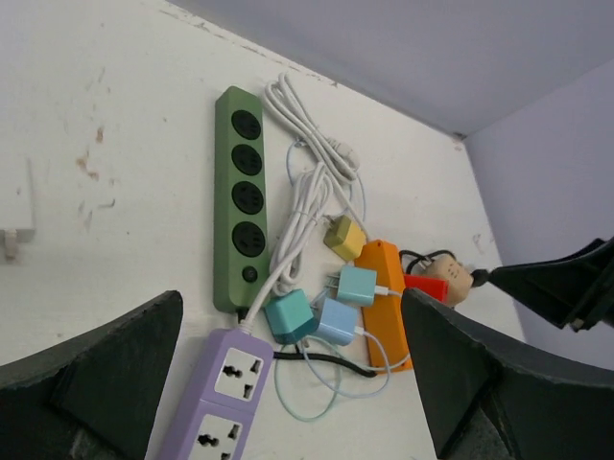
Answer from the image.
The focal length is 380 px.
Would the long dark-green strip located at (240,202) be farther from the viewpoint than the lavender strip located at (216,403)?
yes

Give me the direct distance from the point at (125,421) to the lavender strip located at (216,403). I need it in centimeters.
~19.3 cm

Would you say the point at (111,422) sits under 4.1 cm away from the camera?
no

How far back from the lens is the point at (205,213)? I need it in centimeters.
~37.4 cm

